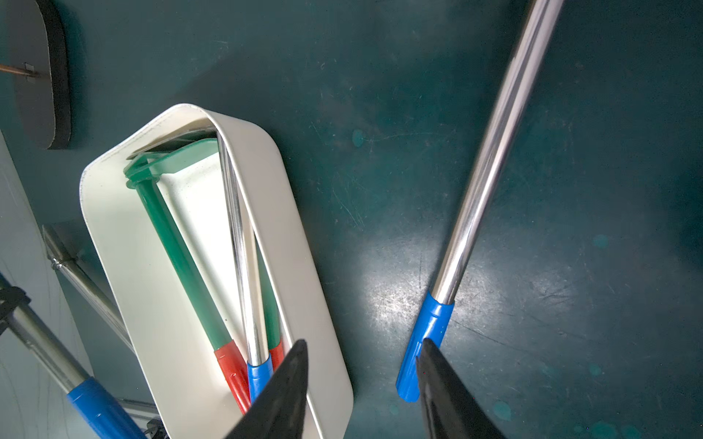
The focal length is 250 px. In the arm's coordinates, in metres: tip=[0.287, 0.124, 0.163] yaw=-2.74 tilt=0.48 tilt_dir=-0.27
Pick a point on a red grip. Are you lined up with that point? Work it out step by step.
Red grip: at (233, 364)
Going straight down, the gripper lands at: (417, 246)
Gap right in the picture: about -0.223 m
Gap up in the picture: about -0.167 m
Picture right, in the arm's axes = (cos(yaw), sin(yaw)) = (cos(-2.74), sin(-2.74)) = (-0.920, -0.391)
Picture up, in the arm's axes = (-sin(yaw), cos(yaw)) = (0.391, -0.920)
Move = gap right * picture right + gap up * picture up = -0.223 * (-0.920, -0.391) + (-0.167) * (0.391, -0.920) = (0.140, 0.241) m
Goal = tip + move = (0.287, 0.124) + (0.140, 0.241) = (0.427, 0.365) m
Length of the move = sqrt(0.140^2 + 0.241^2) = 0.279 m
Lined up (within 0.02 m)? 0.279 >= 0.02, so no
